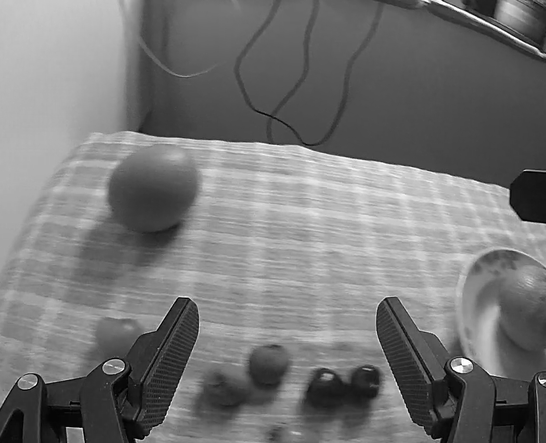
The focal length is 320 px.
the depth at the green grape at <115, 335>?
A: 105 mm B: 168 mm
B
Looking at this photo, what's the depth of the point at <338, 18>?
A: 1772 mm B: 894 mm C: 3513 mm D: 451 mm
D
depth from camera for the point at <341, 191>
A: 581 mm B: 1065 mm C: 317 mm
C
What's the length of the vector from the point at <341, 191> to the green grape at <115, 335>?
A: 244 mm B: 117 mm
A
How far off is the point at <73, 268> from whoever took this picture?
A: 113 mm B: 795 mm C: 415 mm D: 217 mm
D
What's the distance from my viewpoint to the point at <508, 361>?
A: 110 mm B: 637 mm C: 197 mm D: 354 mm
C
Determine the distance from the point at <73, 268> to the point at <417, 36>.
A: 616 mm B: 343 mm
A
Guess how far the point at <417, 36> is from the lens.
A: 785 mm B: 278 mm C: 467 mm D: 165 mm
C
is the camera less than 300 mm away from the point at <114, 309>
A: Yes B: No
A
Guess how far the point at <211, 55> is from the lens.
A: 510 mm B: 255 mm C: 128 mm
A
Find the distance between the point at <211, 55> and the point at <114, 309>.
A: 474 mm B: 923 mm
A
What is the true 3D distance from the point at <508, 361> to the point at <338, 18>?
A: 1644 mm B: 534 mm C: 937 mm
B
